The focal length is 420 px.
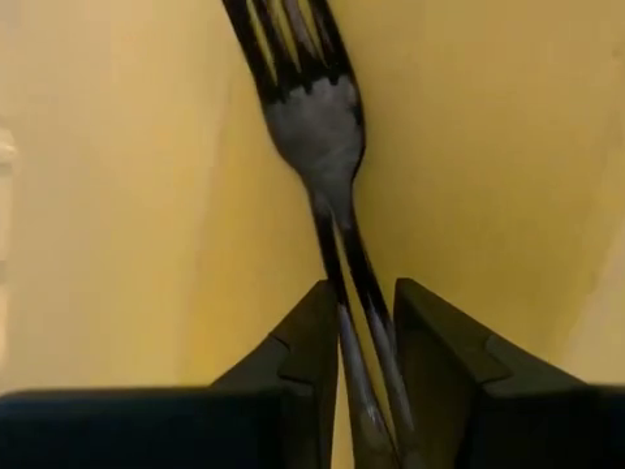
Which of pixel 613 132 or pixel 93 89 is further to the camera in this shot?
pixel 93 89

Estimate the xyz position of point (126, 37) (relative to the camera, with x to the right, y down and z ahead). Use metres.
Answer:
(-0.055, -0.059, 0.126)

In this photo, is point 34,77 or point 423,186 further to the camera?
point 34,77

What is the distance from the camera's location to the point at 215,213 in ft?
0.42

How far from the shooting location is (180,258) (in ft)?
0.44

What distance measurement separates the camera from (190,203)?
130 millimetres

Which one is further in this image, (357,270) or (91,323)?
(91,323)

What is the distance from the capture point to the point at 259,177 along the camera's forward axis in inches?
4.84

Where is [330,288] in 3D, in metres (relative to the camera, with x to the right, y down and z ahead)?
(0.004, 0.013, 0.098)

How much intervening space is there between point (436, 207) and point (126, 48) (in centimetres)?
10.3

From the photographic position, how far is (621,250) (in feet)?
0.35

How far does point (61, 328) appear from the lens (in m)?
0.15

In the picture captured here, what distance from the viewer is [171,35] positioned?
12.3 cm

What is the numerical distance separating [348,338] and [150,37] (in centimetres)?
10.4

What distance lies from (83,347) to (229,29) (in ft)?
0.39

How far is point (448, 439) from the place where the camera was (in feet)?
0.23

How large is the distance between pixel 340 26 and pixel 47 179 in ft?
0.35

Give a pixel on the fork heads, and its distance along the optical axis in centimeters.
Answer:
(313, 117), 11.0 centimeters
